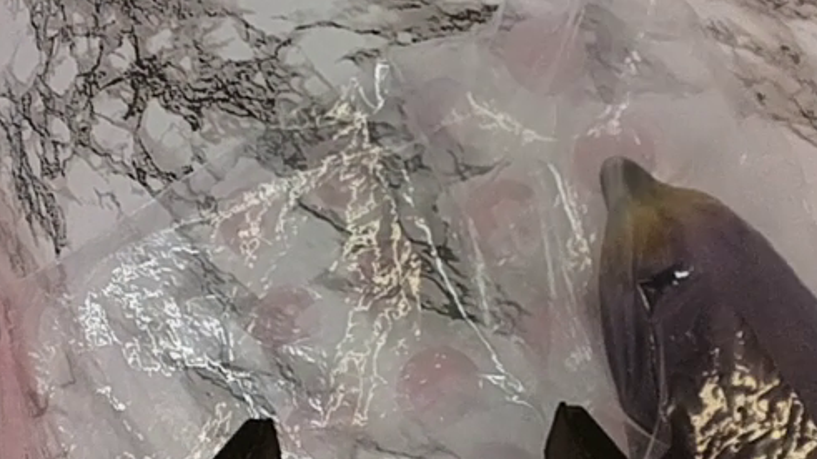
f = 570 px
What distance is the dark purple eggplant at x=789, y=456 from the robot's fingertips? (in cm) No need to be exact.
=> 8 centimeters
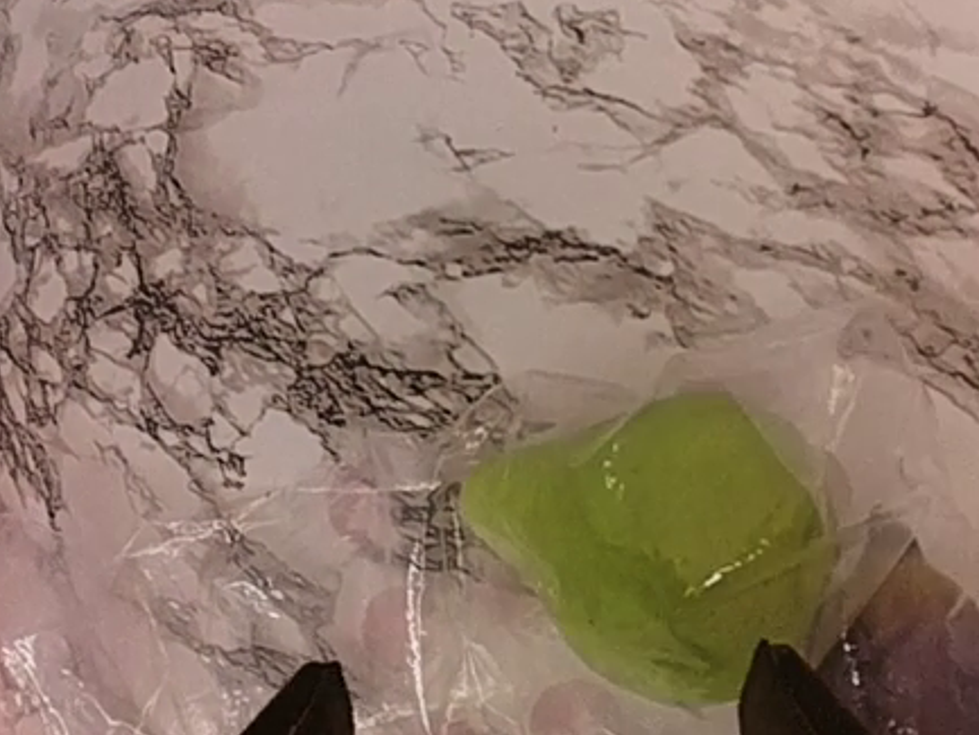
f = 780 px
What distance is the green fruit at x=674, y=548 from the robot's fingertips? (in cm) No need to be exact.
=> 6 centimeters
